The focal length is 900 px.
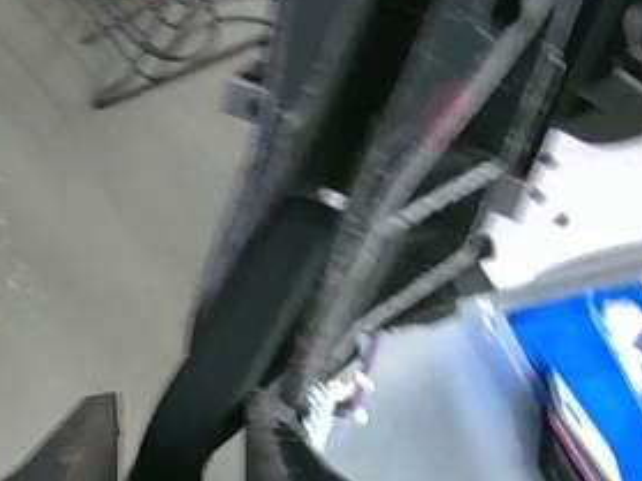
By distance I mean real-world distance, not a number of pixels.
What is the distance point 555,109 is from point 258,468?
0.130m

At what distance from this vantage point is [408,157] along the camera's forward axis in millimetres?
169

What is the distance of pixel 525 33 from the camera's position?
181mm

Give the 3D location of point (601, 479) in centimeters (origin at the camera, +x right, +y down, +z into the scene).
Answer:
(29.8, 25.9, 100.9)

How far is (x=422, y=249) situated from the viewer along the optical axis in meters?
0.208

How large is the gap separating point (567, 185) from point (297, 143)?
14.65 inches

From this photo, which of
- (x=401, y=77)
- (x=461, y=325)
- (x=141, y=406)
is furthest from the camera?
(x=461, y=325)

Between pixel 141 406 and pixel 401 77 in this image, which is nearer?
pixel 401 77

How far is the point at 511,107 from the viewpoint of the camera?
199 mm

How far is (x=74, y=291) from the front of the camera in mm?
463

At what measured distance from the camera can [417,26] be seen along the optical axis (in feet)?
0.587

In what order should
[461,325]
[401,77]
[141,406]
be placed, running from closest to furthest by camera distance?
[401,77] → [141,406] → [461,325]

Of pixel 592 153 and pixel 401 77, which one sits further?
pixel 592 153

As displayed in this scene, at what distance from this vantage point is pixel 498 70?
0.603 feet

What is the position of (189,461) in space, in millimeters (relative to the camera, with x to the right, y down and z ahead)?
(-20, 33, 132)

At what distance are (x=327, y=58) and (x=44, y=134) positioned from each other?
0.341 m

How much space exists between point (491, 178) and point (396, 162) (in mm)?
46

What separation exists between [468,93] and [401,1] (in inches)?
0.89

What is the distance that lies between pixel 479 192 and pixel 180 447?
4.09 inches

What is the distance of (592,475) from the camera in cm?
99.4

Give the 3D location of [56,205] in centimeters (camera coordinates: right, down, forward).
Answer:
(-14.1, -1.9, 46.8)

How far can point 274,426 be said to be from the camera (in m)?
0.124
